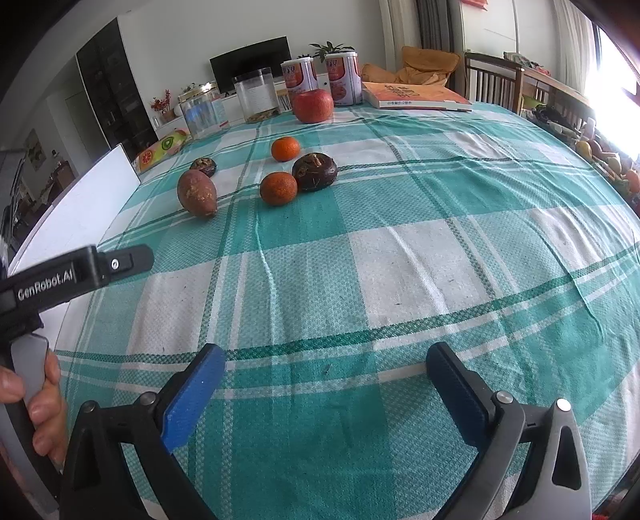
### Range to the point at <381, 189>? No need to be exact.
Approximately 21 cm.

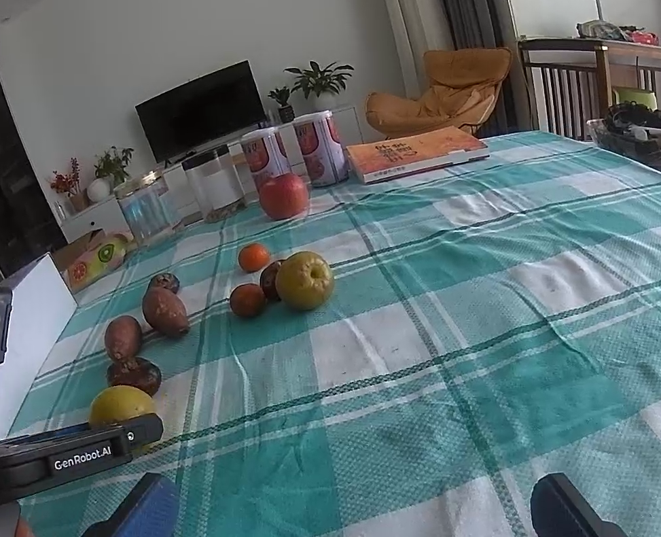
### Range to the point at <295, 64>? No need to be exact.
Approximately 281 cm.

